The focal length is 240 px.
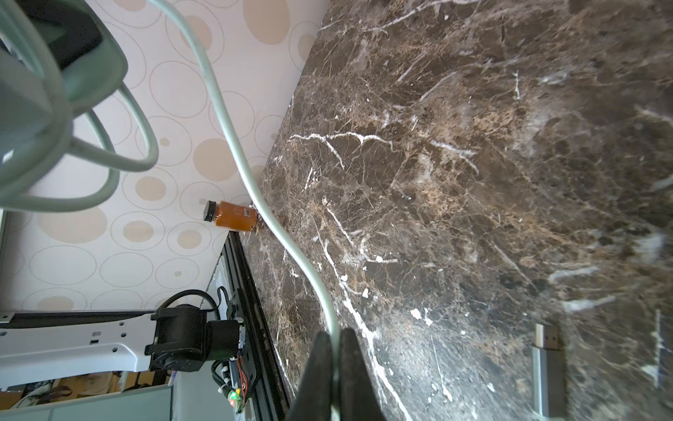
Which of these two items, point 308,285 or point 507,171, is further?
point 308,285

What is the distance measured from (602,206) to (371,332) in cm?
20.3

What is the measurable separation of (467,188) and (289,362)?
321mm

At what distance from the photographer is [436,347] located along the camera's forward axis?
7.69 inches

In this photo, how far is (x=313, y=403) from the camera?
0.197 ft

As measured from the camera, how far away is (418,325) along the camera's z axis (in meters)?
0.21

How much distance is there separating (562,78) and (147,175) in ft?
2.33

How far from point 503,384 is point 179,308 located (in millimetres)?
447

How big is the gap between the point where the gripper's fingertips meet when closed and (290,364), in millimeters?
300

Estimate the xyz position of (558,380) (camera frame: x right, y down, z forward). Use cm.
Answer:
(13.2, 9.7, 14.0)

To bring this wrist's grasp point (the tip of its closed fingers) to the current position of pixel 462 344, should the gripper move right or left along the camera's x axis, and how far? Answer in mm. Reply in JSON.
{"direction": "right", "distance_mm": 98}

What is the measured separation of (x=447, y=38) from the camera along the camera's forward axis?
0.848 feet

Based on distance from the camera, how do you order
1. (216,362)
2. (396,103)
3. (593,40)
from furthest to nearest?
(216,362)
(396,103)
(593,40)

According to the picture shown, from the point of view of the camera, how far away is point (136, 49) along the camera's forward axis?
0.46 m

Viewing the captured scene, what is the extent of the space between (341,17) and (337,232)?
405 millimetres

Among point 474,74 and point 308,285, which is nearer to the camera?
point 474,74

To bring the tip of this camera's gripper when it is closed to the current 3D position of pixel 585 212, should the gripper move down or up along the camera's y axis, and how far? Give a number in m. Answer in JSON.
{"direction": "up", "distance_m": 0.047}

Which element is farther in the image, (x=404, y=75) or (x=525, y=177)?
(x=404, y=75)

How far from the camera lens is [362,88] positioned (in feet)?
1.17

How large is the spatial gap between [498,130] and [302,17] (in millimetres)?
562

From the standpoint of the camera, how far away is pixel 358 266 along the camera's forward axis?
283mm

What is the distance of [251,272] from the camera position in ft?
1.70

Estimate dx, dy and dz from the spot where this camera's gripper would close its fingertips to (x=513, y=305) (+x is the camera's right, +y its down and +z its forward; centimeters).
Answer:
(12.4, 1.4, 7.0)

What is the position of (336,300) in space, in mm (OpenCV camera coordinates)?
(1, 109, 297)

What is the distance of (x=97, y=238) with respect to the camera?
0.55 m

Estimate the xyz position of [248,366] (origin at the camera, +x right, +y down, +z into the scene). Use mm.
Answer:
(-151, 256, 406)

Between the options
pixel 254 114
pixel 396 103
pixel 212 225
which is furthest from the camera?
pixel 212 225
